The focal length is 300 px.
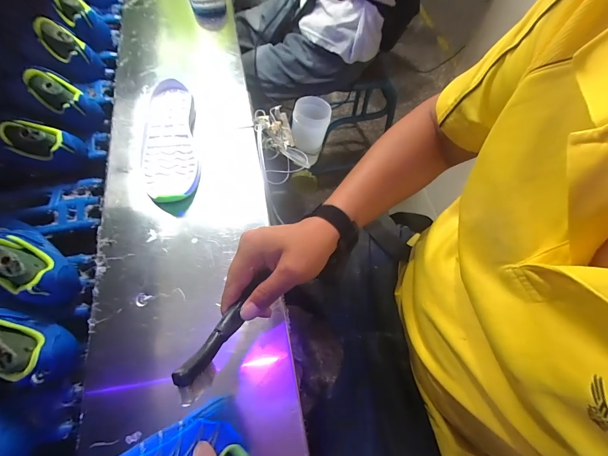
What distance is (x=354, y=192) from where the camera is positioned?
0.342 m

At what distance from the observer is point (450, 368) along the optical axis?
0.316m

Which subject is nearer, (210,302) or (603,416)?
(603,416)

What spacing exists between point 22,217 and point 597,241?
0.676 metres

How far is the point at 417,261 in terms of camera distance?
0.390 m

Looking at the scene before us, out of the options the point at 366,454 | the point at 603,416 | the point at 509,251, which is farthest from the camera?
the point at 366,454

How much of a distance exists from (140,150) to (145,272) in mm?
217

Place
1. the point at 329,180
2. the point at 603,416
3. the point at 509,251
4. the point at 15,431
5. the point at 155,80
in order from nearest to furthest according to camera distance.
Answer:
the point at 603,416 → the point at 509,251 → the point at 15,431 → the point at 155,80 → the point at 329,180

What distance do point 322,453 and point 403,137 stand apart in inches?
17.53

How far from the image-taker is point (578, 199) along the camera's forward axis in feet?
0.620

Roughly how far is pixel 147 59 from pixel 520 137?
24.94 inches

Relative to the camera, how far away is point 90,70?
0.575 m

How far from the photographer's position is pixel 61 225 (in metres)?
0.458

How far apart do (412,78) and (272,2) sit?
975mm

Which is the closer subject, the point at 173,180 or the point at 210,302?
the point at 210,302

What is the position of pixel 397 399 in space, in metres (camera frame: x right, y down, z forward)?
(0.142, 0.262, 0.468)

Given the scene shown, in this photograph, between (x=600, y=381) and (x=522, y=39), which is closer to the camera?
(x=600, y=381)

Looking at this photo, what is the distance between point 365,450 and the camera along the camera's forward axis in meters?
0.427

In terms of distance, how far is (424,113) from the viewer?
1.279 ft

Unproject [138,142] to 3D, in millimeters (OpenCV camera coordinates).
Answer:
(-276, -142, 494)

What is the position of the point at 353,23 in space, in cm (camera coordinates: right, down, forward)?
(11.5, -47.9, 70.9)

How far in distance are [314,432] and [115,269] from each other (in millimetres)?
372

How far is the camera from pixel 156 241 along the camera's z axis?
0.416 m
